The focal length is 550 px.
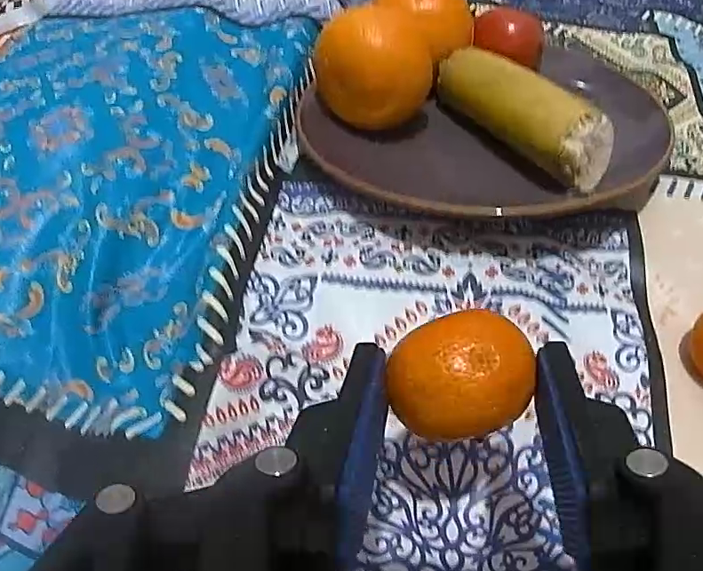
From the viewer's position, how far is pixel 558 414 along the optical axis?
9.0 cm

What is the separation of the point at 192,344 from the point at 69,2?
30.1 cm

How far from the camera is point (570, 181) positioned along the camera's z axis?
21.1 centimetres

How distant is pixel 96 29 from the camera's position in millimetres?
302

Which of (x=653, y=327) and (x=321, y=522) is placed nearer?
(x=321, y=522)

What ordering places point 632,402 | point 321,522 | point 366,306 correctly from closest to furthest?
1. point 321,522
2. point 632,402
3. point 366,306

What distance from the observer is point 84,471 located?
0.18 meters

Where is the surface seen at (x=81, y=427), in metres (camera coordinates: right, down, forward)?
(-0.110, 0.058, 0.196)

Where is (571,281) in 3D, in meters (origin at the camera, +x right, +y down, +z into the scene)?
(0.090, 0.000, 0.213)

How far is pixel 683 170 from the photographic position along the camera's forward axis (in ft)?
0.81

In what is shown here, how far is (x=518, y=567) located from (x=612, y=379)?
3.17 inches

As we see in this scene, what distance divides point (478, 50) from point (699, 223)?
0.15m

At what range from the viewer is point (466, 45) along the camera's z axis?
274mm

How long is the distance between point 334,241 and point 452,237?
50mm

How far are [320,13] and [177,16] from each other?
0.09m

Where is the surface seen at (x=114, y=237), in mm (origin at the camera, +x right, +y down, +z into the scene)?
(-104, -18, 222)

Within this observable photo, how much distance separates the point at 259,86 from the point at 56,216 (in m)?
0.13

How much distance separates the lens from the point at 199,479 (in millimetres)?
157

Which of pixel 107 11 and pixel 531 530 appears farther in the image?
pixel 107 11

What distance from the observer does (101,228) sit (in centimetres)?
22.1

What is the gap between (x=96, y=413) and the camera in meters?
0.20

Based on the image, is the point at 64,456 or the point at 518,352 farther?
the point at 64,456

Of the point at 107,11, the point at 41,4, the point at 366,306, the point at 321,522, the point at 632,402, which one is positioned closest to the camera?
the point at 321,522
